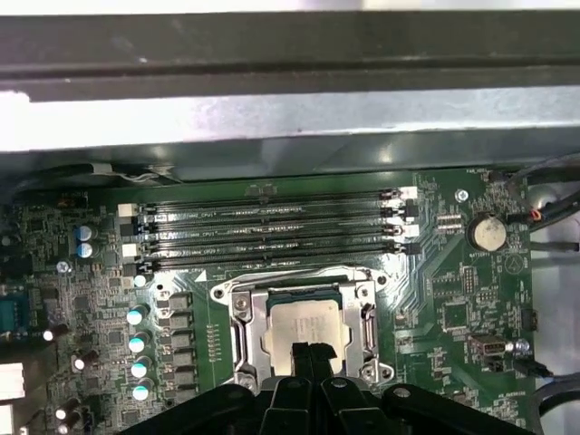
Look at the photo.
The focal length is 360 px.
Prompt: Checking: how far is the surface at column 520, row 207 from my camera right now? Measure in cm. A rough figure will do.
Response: 22 centimetres, roughly.

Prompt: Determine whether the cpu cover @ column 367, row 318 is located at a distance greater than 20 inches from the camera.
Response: No.

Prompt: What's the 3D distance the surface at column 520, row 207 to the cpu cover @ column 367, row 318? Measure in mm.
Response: roughly 117 millimetres

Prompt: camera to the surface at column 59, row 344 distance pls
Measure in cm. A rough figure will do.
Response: 19 centimetres, roughly.

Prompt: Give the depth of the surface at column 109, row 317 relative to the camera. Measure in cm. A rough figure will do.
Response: 20 centimetres, roughly.

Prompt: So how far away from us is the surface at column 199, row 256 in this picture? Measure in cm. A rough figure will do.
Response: The surface at column 199, row 256 sits about 20 centimetres away.

